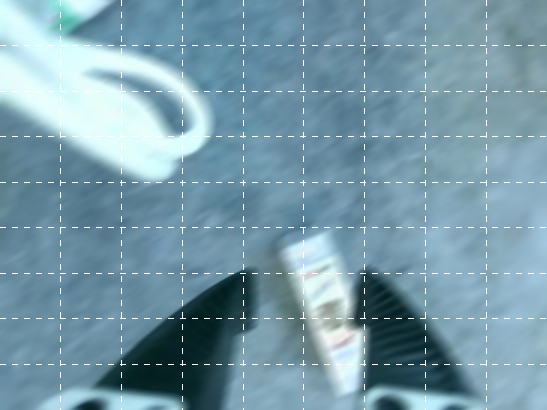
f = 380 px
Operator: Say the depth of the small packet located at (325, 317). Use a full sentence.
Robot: The depth at the small packet located at (325, 317) is 13.7cm.
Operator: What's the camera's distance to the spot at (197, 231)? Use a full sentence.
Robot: From where the picture was taken, the spot at (197, 231) is about 14.5cm away.
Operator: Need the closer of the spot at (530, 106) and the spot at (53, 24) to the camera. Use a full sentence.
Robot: From the camera's viewpoint, the closer of the spot at (530, 106) and the spot at (53, 24) is the spot at (53, 24).
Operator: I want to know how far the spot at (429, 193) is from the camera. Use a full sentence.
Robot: In this image, the depth of the spot at (429, 193) is roughly 14.8cm.
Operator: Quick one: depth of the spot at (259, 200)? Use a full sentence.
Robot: The camera sees the spot at (259, 200) at a depth of 14.4cm.
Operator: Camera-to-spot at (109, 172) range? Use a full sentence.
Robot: The estimated depth of the spot at (109, 172) from the camera is 13.9cm.
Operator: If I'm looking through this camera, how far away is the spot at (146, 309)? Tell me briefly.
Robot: The spot at (146, 309) lies at roughly 14.8cm from the camera.
